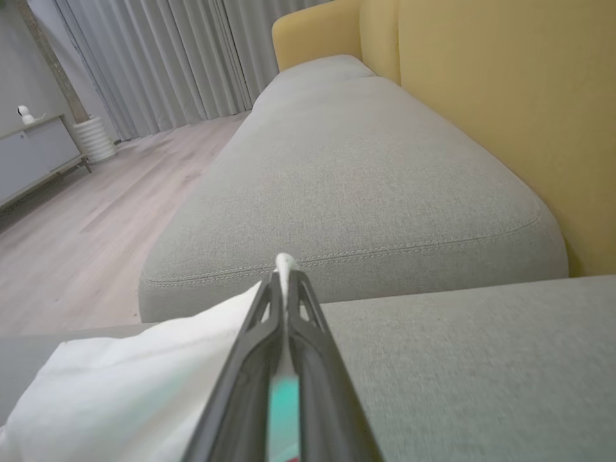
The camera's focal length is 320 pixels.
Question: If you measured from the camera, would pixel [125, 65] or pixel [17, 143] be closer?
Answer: pixel [17, 143]

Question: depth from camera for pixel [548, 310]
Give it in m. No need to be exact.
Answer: 0.22

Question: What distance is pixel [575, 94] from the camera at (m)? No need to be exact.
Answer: 0.38

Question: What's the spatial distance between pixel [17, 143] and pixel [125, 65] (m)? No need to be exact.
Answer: 1.64

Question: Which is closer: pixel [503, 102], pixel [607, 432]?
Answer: pixel [607, 432]

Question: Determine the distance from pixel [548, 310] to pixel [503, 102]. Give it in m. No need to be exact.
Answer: 0.43

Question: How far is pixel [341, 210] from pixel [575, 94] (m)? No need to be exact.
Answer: 0.29

